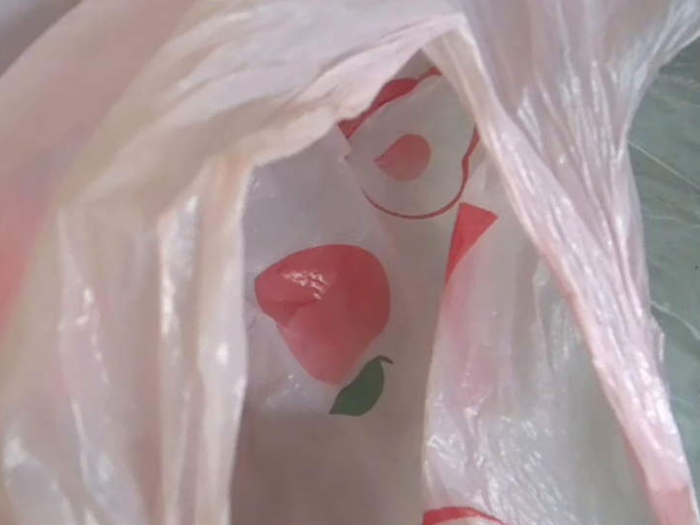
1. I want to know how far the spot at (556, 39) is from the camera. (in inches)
About 6.1 inches.
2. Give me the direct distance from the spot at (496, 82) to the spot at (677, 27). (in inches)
About 1.6 inches.
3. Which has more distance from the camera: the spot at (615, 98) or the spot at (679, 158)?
The spot at (679, 158).
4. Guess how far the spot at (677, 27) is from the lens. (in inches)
About 6.4 inches.
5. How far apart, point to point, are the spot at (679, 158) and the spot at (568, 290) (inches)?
About 10.4 inches.
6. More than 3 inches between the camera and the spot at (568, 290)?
Yes.
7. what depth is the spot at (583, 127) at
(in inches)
About 6.0 inches.
